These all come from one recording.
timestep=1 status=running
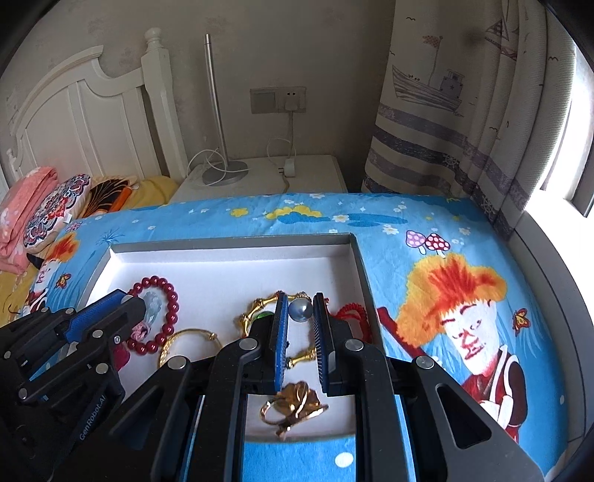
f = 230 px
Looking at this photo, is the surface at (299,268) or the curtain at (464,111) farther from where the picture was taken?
The curtain at (464,111).
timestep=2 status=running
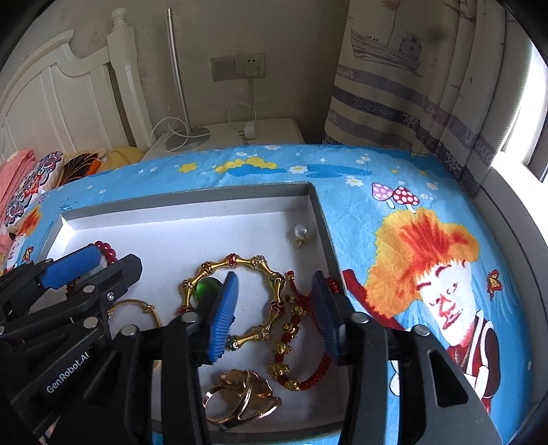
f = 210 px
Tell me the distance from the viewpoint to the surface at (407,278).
Roughly 142 millimeters.
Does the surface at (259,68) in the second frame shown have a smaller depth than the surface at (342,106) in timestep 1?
Yes.
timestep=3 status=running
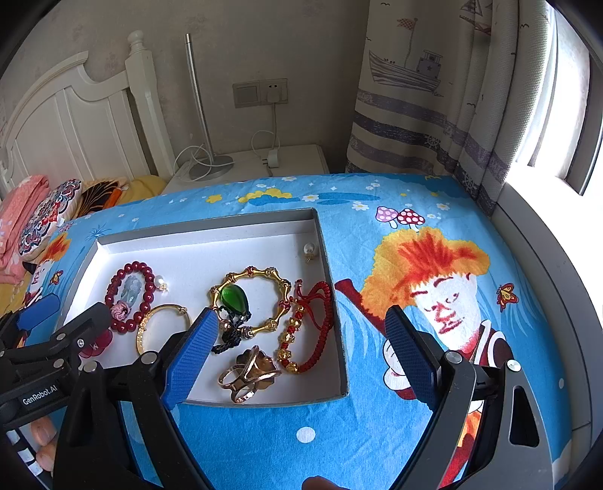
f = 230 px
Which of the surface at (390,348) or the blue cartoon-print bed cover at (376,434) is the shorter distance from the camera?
The blue cartoon-print bed cover at (376,434).
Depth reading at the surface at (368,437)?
Roughly 114 millimeters.
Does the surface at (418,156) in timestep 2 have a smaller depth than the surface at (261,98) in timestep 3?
Yes.
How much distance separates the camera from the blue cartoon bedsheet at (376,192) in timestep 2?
Roughly 207 millimeters.
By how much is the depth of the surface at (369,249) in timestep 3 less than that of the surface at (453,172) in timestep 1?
163 millimeters.
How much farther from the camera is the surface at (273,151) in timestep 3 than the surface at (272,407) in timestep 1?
502 millimeters.
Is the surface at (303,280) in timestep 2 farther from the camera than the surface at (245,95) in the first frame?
No.
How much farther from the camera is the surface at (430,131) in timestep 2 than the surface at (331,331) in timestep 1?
205 millimeters.
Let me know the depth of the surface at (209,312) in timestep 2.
Roughly 83 millimeters.
